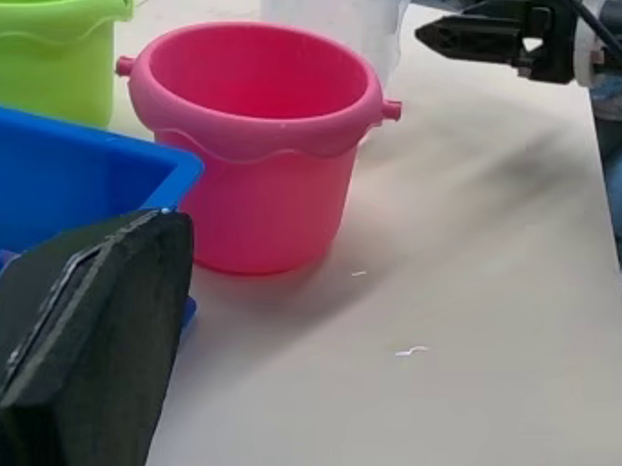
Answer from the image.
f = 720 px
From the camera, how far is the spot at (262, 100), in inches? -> About 14.2 in.
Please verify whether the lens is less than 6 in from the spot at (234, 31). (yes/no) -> No.
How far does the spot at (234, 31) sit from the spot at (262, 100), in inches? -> About 1.4 in.
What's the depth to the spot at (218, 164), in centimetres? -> About 27.7 cm.
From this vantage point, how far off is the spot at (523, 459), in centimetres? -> About 25.7 cm.
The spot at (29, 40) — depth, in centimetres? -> About 34.2 cm.
